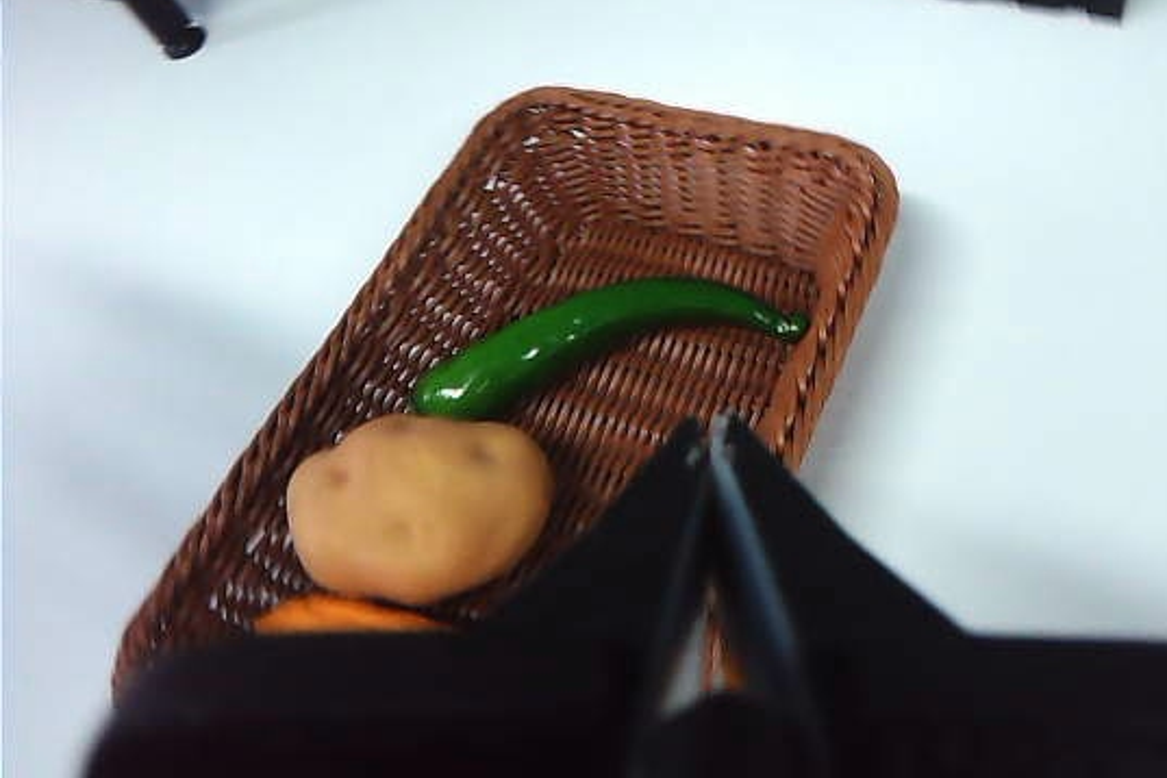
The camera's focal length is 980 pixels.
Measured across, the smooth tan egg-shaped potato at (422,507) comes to 63mm.
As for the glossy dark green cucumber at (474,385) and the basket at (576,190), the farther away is the basket.
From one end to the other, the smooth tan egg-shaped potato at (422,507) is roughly 91mm.
